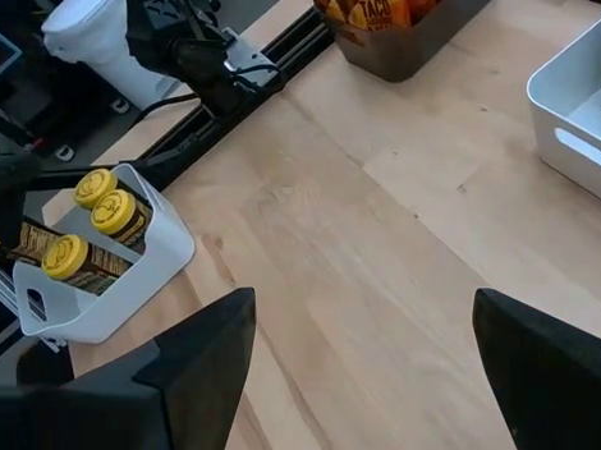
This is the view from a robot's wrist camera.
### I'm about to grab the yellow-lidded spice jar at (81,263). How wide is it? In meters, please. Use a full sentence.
Side to side, the width of the yellow-lidded spice jar at (81,263) is about 0.049 meters.

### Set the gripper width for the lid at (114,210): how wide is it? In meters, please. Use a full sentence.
From the image, the width of the lid at (114,210) is estimated at 0.050 meters.

